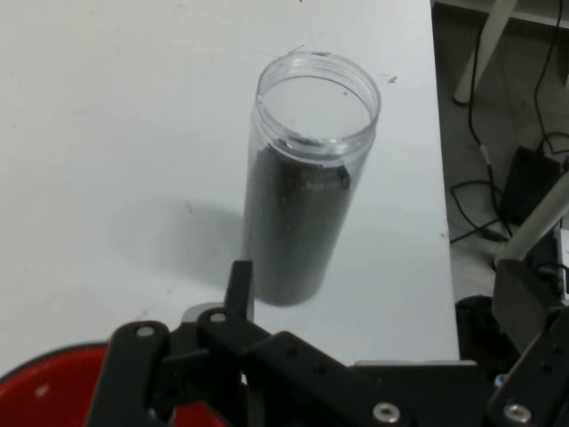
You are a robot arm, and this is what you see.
<question>what's the gap in depth from point (303, 234) to point (329, 48)
Measure in m. Leave out the unit.</question>
<answer>0.242</answer>
<question>Which is farther out, point (353, 329) or point (511, 236)?</question>
<answer>point (511, 236)</answer>
<question>What depth does the camera see point (7, 91) at? Measure in m. Leave out the unit.</question>
<answer>0.481</answer>
<question>Quick one: point (326, 128) nearer the lens than point (547, 27)?</question>
<answer>Yep.</answer>
